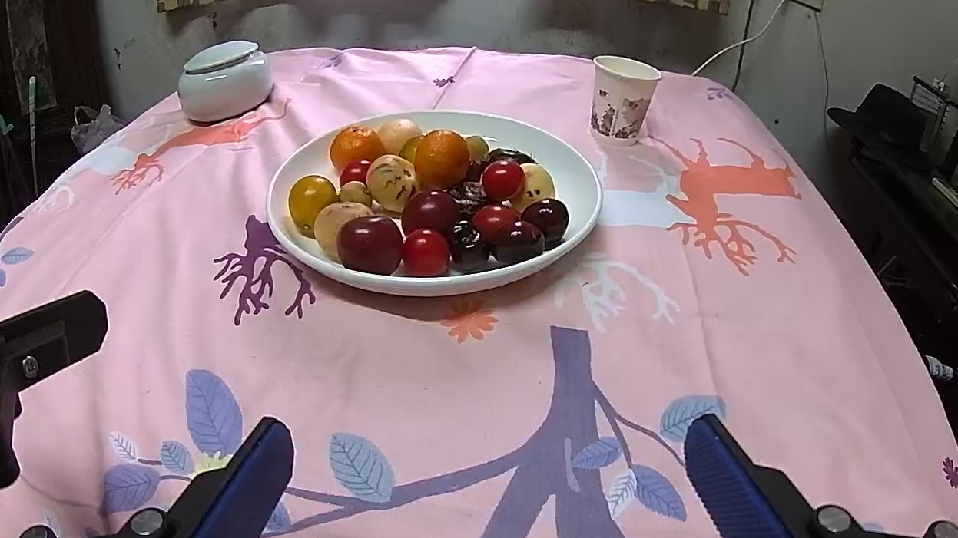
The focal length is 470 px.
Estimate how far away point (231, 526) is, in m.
0.073
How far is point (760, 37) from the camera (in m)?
0.943
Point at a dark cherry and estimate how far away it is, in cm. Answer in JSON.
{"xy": [517, 244], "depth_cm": 28.6}
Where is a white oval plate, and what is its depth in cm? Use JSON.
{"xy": [576, 185], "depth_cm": 37.0}
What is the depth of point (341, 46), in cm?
112.4
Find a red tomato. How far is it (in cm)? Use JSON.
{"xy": [427, 254], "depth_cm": 28.4}
